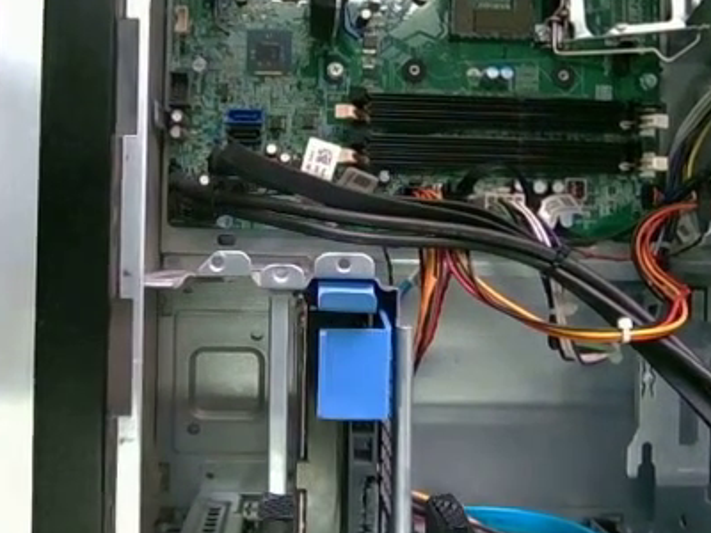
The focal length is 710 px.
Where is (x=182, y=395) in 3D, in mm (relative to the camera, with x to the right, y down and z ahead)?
(-87, 64, 350)

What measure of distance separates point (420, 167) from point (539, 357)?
11.9cm

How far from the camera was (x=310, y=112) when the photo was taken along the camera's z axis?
34.0 centimetres

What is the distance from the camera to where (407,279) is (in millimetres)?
296

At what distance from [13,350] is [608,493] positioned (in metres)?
0.32

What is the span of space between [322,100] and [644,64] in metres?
0.16

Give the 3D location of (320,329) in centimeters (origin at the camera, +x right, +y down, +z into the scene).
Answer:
(-1.0, 1.8, 20.2)

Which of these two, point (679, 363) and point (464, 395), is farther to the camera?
point (464, 395)

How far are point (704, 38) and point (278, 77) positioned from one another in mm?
203

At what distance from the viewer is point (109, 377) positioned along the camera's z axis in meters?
0.18

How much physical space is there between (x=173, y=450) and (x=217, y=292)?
0.08 m

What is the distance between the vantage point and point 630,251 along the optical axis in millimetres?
357

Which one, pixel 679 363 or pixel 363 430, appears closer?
pixel 363 430

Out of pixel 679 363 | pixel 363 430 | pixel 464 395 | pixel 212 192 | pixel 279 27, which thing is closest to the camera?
pixel 363 430

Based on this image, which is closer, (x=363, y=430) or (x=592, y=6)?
(x=363, y=430)

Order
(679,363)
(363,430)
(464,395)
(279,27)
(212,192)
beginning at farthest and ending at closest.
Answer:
(464,395), (279,27), (212,192), (679,363), (363,430)

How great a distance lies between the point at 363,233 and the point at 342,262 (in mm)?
70

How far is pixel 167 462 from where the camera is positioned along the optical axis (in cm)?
34.9

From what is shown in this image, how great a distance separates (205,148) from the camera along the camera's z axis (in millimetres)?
335

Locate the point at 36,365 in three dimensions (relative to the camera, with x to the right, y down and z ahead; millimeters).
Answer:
(-83, 26, 179)

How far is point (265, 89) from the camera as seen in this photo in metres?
0.34

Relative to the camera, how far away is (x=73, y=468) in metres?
0.18

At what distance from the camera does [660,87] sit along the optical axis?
0.36m
